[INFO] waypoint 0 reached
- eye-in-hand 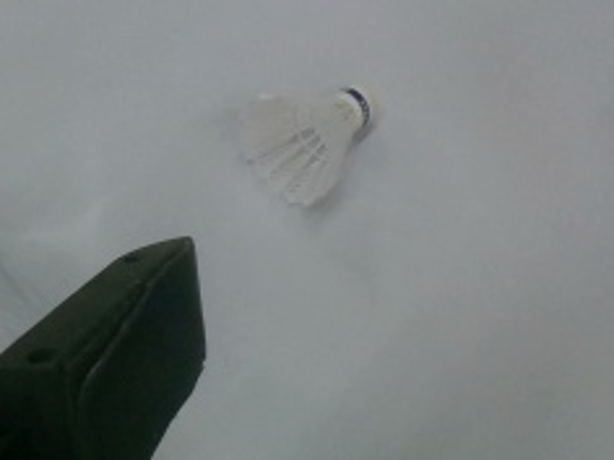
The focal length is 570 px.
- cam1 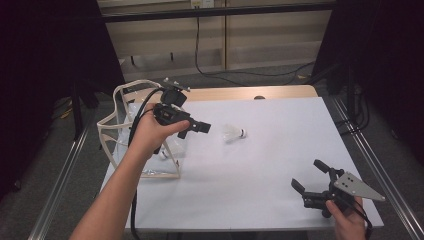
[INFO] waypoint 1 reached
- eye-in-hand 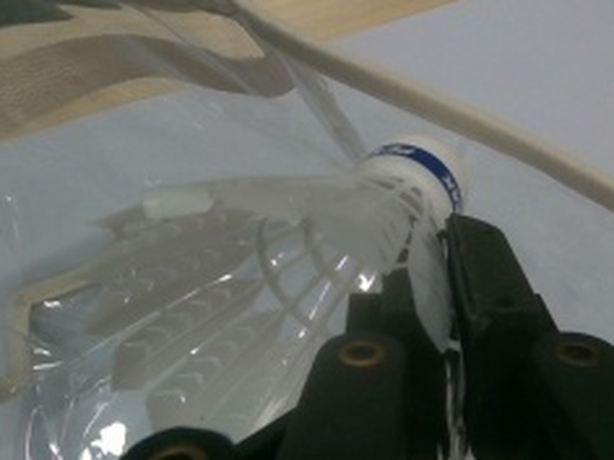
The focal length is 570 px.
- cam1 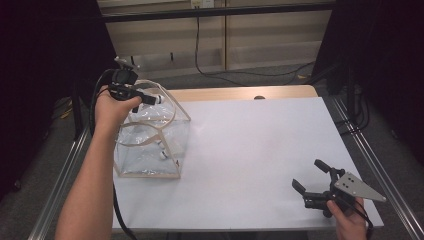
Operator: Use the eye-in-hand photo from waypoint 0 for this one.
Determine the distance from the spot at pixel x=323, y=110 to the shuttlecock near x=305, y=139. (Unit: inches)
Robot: 0.8 inches
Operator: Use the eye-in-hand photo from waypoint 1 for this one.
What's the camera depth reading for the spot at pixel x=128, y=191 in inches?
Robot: 13.6 inches
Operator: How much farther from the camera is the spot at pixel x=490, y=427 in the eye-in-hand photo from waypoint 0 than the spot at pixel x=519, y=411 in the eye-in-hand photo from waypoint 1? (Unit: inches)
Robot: 8.4 inches
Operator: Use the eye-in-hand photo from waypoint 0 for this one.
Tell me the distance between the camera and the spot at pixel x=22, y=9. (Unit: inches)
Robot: 13.8 inches
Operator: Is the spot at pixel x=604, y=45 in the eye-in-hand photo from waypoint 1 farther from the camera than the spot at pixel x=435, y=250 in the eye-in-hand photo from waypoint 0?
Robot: Yep
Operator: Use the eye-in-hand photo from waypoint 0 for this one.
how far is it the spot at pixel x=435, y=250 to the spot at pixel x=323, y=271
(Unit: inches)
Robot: 2.7 inches
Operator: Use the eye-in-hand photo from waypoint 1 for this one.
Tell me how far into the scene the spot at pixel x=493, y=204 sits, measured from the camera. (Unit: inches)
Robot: 13.6 inches
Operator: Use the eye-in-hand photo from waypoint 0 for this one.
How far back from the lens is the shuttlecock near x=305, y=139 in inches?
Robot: 13.3 inches
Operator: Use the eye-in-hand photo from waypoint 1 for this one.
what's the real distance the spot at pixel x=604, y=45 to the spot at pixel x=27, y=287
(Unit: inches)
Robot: 16.3 inches
